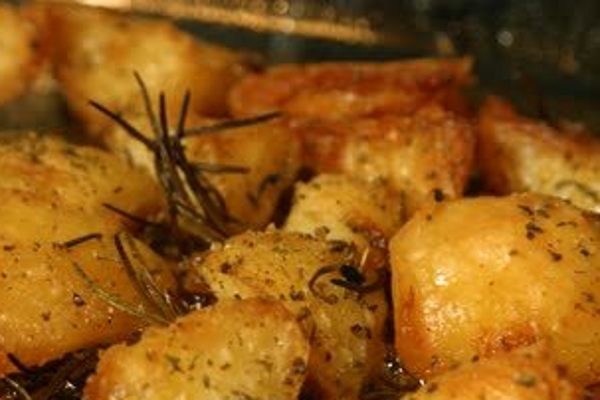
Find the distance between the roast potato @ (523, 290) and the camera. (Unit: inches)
About 14.7 in.

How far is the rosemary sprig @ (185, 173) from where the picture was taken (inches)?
About 16.4 in.

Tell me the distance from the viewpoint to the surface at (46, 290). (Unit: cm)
About 37.7 cm.

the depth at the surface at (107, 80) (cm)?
About 47.3 cm.

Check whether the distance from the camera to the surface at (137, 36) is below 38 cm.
No.

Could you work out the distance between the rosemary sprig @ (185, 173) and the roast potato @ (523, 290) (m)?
About 0.085 m.

